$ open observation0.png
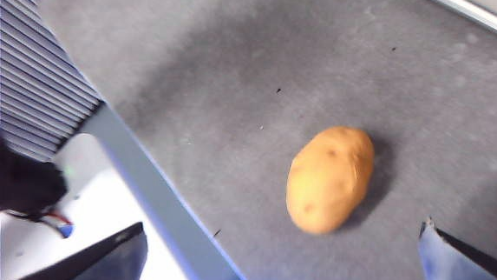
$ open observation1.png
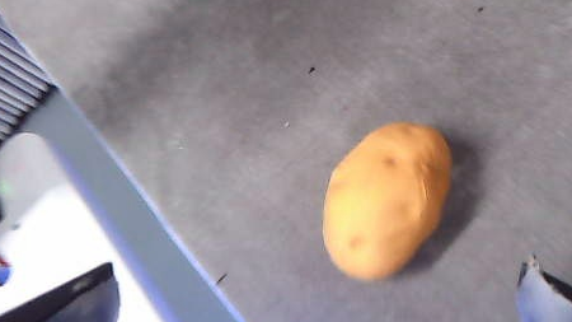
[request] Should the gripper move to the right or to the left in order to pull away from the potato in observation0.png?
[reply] left
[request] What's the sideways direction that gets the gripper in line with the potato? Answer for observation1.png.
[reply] right
